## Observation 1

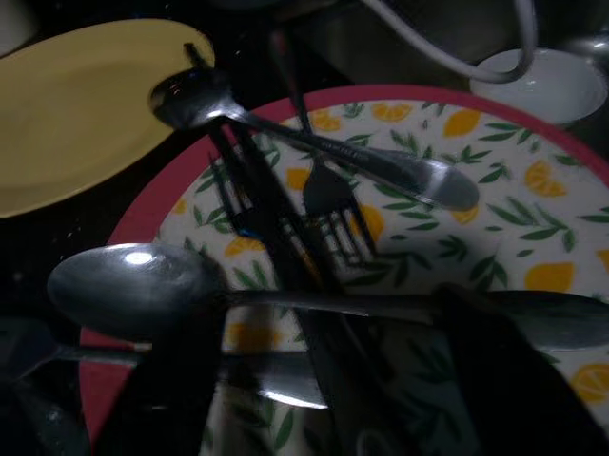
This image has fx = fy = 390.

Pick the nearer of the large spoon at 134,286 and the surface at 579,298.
The surface at 579,298
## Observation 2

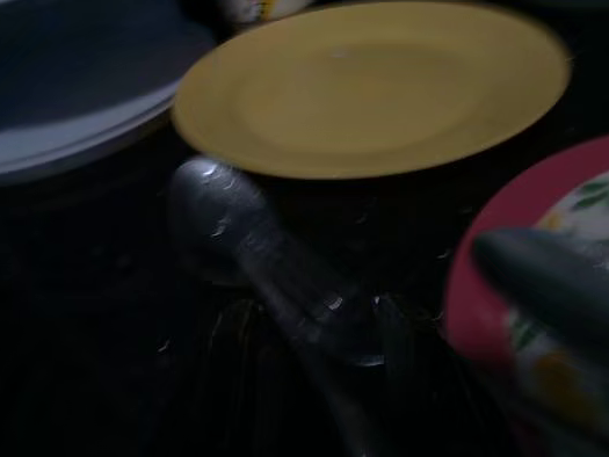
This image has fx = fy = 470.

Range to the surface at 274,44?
0.300 m
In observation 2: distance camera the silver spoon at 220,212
0.168 m
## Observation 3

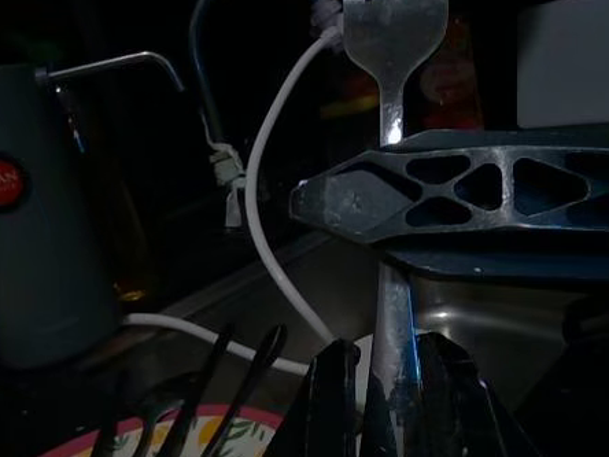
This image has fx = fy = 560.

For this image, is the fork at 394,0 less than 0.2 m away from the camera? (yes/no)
Yes
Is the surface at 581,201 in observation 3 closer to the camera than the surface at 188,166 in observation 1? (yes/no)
Yes
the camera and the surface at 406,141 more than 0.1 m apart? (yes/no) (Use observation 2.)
Yes
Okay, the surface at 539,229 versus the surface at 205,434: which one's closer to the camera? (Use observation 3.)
The surface at 539,229
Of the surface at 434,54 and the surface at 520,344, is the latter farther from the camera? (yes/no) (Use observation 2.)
No
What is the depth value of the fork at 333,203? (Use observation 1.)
0.172 m
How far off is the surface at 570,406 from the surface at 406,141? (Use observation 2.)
0.140 m
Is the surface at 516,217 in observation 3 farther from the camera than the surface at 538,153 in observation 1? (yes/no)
No
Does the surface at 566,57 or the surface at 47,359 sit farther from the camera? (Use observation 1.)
The surface at 566,57
